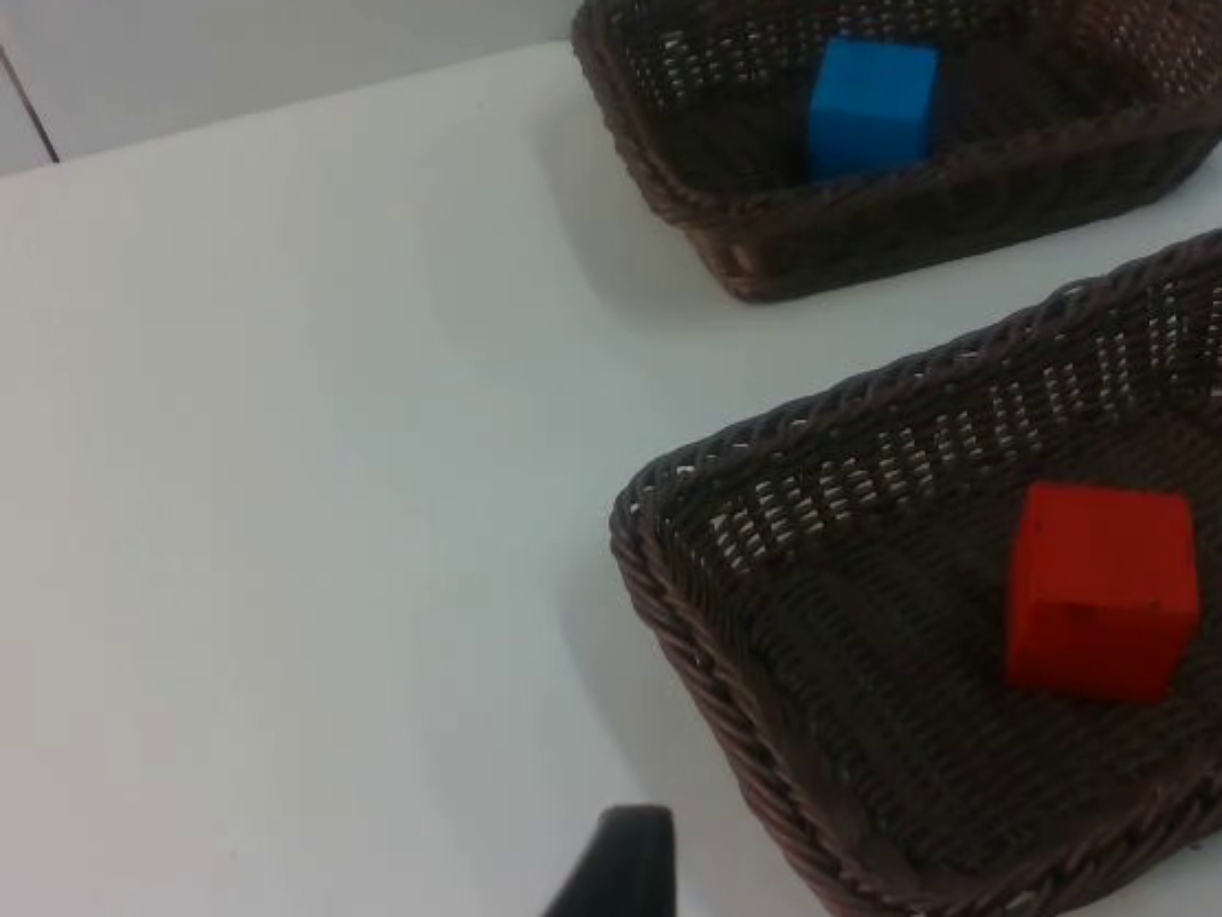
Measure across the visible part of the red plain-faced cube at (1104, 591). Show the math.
Actual size ~ 6.7 cm
Opposite edges: (1094, 695), (1114, 492)
Size in the image = sqrt((1114 - 1094)**2 + (695 - 492)**2) = 204 px
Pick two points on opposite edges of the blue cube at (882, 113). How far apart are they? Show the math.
Actual size ~ 5.1 cm
Opposite edges: (809, 106), (929, 118)
Size in the image = sqrt((929 - 809)**2 + (118 - 106)**2) = 121 px
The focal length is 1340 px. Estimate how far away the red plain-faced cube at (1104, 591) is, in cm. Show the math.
Depth = focal length * actual size / size in the image = 1340 * 6.7 / 204 = 44.0 cm
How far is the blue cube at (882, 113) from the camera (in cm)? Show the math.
Depth = focal length * actual size / size in the image = 1340 * 5.1 / 121 = 56.5 cm
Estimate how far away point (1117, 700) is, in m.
0.45
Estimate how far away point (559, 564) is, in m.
0.51
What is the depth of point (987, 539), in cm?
49.5
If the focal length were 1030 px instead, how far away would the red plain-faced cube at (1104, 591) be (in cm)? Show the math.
Depth = focal length * actual size / size in the image = 1030 * 6.7 / 204 = 33.8 cm
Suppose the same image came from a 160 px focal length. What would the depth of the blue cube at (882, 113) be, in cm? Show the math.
Depth = focal length * actual size / size in the image = 160 * 5.1 / 121 = 6.7 cm
